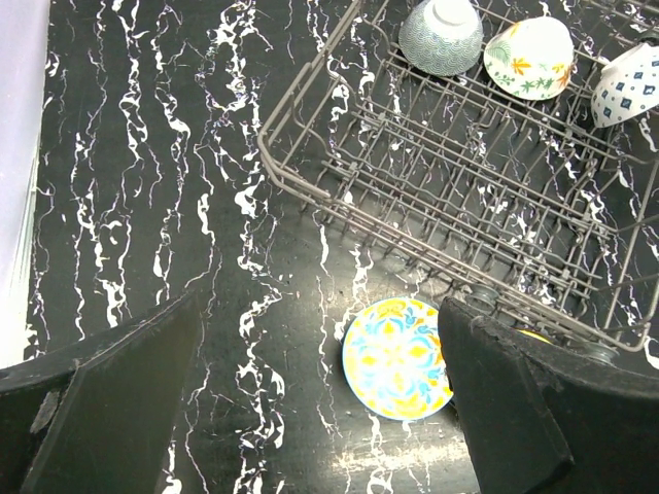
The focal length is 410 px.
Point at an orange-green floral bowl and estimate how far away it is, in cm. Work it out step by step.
Location: (529, 59)
Opposite edges: (484, 58), (573, 58)
Size in pixels = 573 - 484 = 89 px
Real size ≈ 11.0 cm
Distance from the camera = focal length * real size / size in pixels = 410 * 11.0 / 89 = 50.7 cm
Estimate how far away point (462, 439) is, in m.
0.436
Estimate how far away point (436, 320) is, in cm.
42.3
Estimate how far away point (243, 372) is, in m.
0.445
